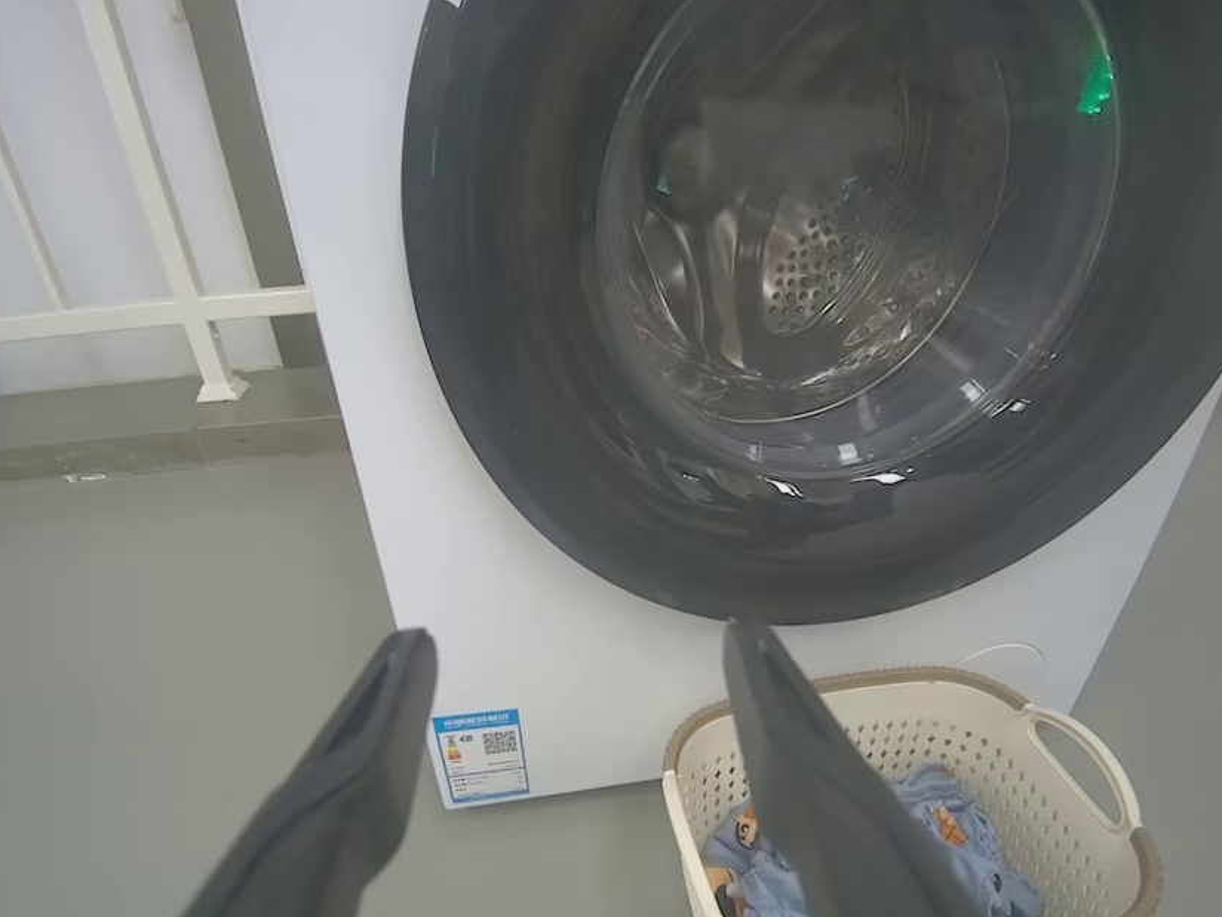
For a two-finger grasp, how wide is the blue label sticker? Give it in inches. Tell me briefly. Approximately 2.5 inches.
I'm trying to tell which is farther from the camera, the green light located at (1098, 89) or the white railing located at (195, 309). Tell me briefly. the white railing
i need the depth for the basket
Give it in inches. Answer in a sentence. I'd say 22.9 inches.
